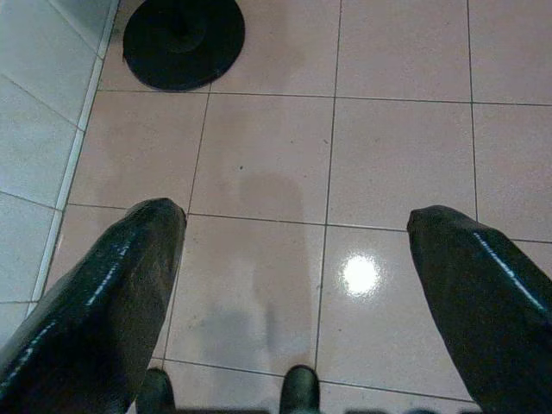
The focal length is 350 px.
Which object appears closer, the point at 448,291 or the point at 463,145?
the point at 448,291

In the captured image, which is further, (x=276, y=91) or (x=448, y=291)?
(x=276, y=91)

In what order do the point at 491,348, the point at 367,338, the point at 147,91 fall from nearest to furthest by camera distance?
the point at 491,348, the point at 367,338, the point at 147,91

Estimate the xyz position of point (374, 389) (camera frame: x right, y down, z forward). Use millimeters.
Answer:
(172, 329, 609)

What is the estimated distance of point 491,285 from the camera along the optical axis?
66 millimetres

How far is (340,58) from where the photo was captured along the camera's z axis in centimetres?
78.3

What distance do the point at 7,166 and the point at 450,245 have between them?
0.772 metres

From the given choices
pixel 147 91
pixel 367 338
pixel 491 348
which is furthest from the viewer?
pixel 147 91

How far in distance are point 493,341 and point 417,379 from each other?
0.641m

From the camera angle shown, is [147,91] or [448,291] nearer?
[448,291]

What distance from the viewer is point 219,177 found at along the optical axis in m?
0.747

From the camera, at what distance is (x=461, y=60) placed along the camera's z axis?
749 mm

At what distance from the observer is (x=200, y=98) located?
2.626ft

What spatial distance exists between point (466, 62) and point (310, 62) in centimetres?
33.4

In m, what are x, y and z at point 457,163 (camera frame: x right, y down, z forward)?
(0.362, -0.077, 0.698)

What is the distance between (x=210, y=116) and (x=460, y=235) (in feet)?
2.503

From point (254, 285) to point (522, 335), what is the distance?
0.641m

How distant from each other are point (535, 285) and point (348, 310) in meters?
0.627

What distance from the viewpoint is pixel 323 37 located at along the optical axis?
0.801 m

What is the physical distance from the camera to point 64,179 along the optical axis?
2.539 feet

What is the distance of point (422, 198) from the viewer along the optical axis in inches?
27.14

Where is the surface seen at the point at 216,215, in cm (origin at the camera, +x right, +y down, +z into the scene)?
(-12.6, 2.8, 72.6)

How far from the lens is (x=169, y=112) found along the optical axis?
2.630 ft
